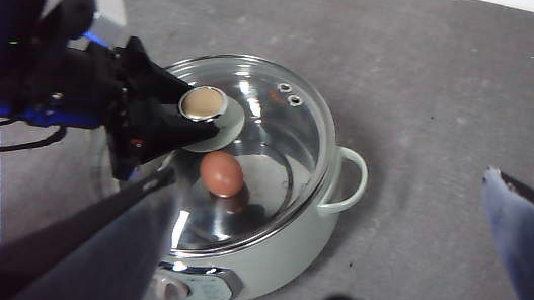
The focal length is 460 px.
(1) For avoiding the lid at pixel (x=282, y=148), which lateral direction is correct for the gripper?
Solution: right
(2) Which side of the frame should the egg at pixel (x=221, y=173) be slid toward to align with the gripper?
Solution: right
